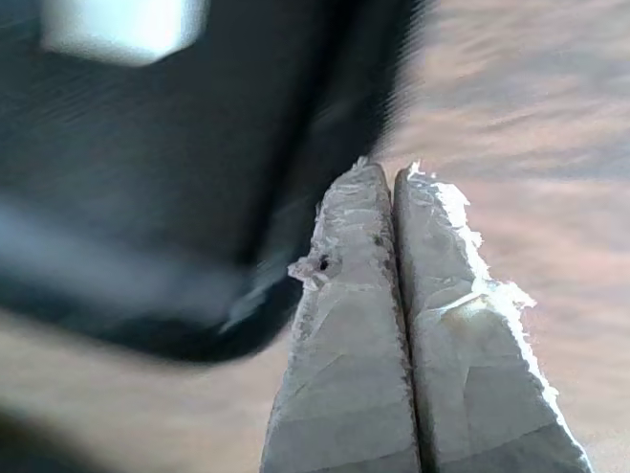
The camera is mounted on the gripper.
How much larger is the depth of the spot at pixel (153, 437) than that of the spot at pixel (466, 179) (millimeters)? Format: JSON
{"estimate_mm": 230}
How much larger is the depth of the spot at pixel (626, 453) than that of the spot at pixel (545, 260) (millimeters)? Format: JSON
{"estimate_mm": 119}
How much larger is the depth of the spot at pixel (201, 443) than that of the spot at pixel (482, 11) (millimeters)? Format: JSON
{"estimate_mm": 287}
